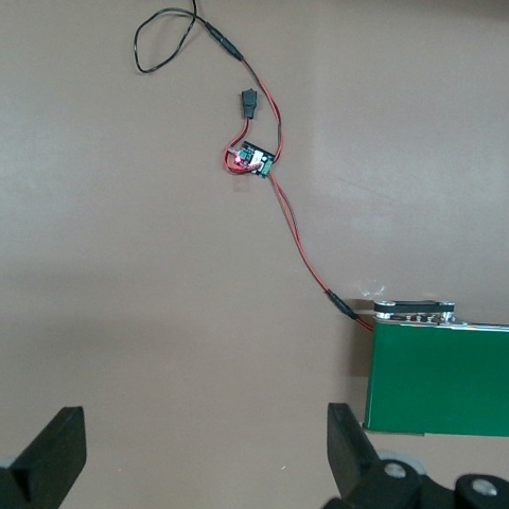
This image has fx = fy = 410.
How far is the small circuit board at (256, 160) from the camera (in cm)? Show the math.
Real size: about 4.7 cm
Opposite edges: (239, 152), (269, 167)
Size in pixels = sqrt((269 - 239)^2 + (167 - 152)^2) = 34 px
Depth = focal length * real size / size in pixels = 410 * 4.7 / 34 = 56.7 cm
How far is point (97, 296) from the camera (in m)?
0.598
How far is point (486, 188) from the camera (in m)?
0.594
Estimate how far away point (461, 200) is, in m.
0.595
